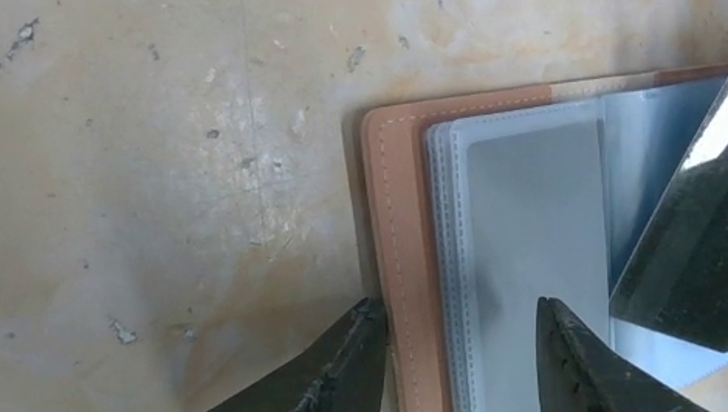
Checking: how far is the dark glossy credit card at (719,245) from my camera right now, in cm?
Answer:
~18.3 centimetres
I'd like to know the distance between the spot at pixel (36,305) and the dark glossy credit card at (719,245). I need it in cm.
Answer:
~17.0 centimetres
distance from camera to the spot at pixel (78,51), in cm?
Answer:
~12.1 centimetres
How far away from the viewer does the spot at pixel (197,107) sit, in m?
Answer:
~0.131 metres
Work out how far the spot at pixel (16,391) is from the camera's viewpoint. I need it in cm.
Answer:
~12.1 centimetres
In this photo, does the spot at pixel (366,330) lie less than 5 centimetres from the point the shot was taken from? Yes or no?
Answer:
no
